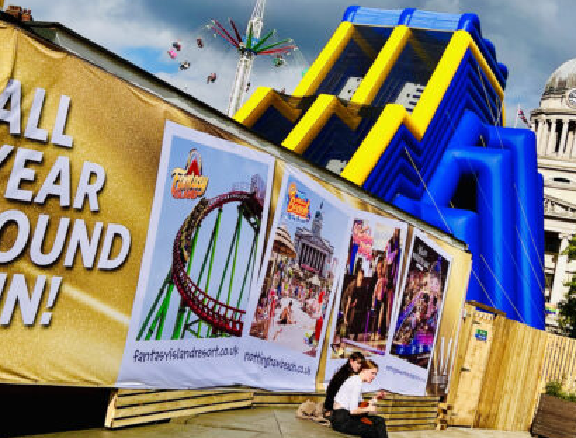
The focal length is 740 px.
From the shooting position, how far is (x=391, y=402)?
10697 mm

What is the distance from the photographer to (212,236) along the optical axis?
705cm

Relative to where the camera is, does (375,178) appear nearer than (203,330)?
No

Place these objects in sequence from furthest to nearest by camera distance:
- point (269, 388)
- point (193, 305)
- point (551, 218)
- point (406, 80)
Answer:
point (551, 218), point (406, 80), point (269, 388), point (193, 305)

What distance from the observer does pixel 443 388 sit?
13.0 metres

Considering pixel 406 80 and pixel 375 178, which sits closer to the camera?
pixel 375 178

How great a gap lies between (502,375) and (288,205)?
26.2ft

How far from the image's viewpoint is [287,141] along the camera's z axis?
1735cm

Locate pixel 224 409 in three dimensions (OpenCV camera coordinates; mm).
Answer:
(-659, 1964, 7660)

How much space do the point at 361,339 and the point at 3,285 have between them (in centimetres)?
612

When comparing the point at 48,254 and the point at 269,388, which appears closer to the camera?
the point at 48,254

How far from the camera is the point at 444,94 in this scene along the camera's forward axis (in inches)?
780

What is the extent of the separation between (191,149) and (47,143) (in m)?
1.66

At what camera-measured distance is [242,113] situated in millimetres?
18873

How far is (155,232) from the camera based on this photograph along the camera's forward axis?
6.28 metres

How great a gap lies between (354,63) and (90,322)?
18.0 metres

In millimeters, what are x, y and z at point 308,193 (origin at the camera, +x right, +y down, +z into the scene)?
(242, -309, 8711)

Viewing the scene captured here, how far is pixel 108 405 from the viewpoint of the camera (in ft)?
20.1

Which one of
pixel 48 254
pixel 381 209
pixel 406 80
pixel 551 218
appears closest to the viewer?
pixel 48 254

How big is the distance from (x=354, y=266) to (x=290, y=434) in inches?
139

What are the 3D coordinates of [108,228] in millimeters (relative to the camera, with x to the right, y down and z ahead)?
(-1404, 70, 5812)

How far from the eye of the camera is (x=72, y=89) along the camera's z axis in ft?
17.7

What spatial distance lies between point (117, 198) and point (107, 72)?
0.99m
